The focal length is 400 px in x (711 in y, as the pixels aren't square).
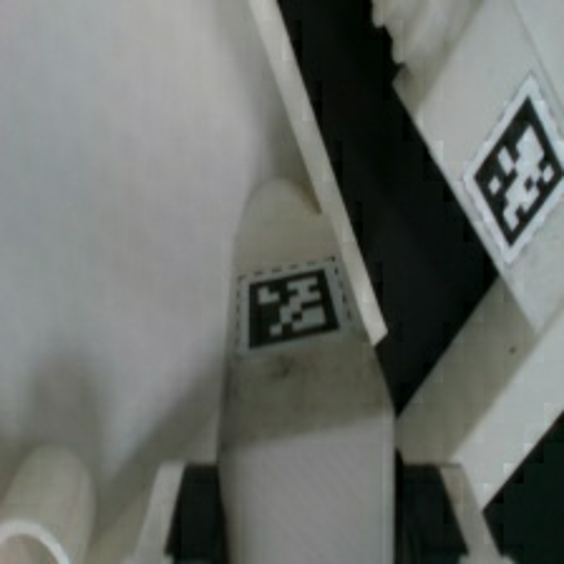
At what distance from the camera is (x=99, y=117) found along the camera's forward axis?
0.15 m

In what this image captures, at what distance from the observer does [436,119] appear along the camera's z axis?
117mm

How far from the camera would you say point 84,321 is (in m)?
0.17

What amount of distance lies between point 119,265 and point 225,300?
0.141ft

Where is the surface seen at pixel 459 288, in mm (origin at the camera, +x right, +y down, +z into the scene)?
(70, 2, 161)

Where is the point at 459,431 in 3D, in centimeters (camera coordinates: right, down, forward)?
(6.5, 3.3, 15.0)

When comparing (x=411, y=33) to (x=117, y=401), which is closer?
(x=411, y=33)

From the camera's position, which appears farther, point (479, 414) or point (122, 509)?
point (122, 509)

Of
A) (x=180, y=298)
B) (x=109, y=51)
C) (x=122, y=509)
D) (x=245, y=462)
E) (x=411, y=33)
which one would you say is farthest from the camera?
(x=122, y=509)

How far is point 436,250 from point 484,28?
58mm

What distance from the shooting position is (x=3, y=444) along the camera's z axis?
18.3cm

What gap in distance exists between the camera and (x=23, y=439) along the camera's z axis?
0.599ft

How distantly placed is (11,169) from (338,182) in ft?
0.41

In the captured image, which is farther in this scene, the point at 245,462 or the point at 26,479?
the point at 26,479

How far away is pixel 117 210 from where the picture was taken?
0.507 ft

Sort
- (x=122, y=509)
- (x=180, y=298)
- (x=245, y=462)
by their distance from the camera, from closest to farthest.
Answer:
(x=245, y=462) → (x=180, y=298) → (x=122, y=509)

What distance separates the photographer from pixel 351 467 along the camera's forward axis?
6.6cm

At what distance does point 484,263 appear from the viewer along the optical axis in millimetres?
159

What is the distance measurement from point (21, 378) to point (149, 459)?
58 mm

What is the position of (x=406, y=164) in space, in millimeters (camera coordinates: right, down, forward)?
(45, -24, 150)

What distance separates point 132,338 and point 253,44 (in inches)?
3.39

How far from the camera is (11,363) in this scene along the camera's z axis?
17.3 cm

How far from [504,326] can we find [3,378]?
208mm
